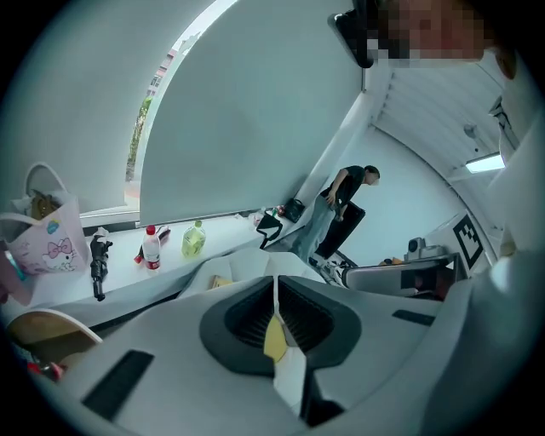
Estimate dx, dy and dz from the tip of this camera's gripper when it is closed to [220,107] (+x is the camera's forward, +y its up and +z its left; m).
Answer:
(0.273, 0.460, 0.210)

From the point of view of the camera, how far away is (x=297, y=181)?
5.047 ft

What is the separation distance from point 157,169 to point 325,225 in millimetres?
1508

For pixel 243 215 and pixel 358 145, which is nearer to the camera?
pixel 243 215

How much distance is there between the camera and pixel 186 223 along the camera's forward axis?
70.2cm

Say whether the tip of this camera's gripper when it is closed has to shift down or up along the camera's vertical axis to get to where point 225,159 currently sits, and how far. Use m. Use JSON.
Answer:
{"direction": "up", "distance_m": 0.317}

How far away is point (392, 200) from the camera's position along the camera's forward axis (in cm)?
198.6

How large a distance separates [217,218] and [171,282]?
0.541 metres

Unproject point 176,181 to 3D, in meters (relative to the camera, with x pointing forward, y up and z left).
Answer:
(0.436, 0.132, 0.392)

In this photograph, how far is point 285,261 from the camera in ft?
2.497

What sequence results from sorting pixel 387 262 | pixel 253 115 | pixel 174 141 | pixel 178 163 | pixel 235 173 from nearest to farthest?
pixel 174 141, pixel 178 163, pixel 253 115, pixel 235 173, pixel 387 262

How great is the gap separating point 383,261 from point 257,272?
2792 mm

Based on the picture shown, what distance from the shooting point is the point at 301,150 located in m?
1.079

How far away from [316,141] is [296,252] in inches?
52.39

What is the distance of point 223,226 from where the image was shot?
89.6 cm

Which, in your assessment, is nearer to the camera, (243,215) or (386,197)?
(243,215)

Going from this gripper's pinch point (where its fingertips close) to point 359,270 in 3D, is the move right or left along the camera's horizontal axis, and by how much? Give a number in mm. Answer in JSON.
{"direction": "right", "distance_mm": 86}

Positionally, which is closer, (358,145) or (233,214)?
(233,214)

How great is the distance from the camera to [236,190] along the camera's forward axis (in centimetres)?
77.2

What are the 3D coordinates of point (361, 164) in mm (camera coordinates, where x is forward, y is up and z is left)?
(2168, 990, -1728)

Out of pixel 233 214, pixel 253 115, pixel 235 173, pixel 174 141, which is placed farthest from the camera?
pixel 233 214

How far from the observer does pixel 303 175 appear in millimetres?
1573

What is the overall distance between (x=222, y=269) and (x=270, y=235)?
2.118ft

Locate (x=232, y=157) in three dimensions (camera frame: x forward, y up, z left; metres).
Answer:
(0.592, 0.287, 0.206)

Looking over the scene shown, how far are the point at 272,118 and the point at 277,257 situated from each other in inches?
31.82

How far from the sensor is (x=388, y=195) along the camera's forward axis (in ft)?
6.586

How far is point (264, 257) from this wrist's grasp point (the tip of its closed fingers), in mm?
680
